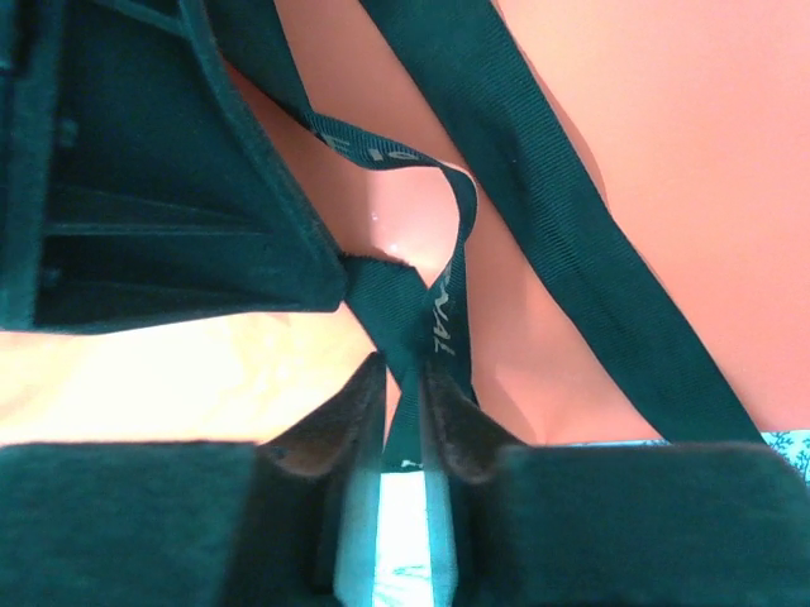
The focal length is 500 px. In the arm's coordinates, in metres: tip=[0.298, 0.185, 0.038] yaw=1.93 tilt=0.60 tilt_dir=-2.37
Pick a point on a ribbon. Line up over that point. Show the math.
Ribbon: pixel (557, 215)
Spot straight below the gripper: (413, 347)
Gap right in the picture ≈ 0.041 m
Gap up in the picture ≈ 0.044 m
Picture right, in the arm's axes = (cos(yaw), sin(yaw)) = (cos(1.93), sin(1.93)) = (-0.352, 0.936)
Picture up, in the arm's axes = (-sin(yaw), cos(yaw)) = (-0.936, -0.352)
Move = gap right · picture right + gap up · picture up = 0.041 · (-0.352, 0.936) + 0.044 · (-0.936, -0.352) = (-0.056, 0.023) m
Target = tip + move = (0.298, 0.185) + (-0.056, 0.023) = (0.242, 0.208) m
Distance to move = √((-0.056)² + 0.023²) = 0.061 m
Lined up already (within 0.02 m)? 0.061 ≥ 0.02, so no
